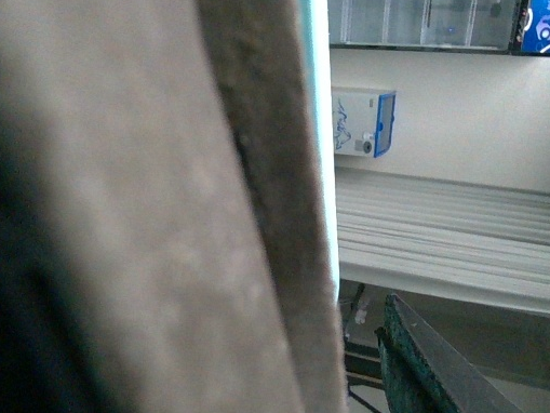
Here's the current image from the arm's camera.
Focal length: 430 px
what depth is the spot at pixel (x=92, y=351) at 5.0 centimetres
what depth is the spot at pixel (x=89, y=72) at 5.2 centimetres
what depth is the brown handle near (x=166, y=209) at 5.7 centimetres
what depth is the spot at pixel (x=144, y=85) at 5.7 centimetres
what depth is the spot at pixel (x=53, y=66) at 5.0 centimetres
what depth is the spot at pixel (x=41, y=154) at 4.9 centimetres
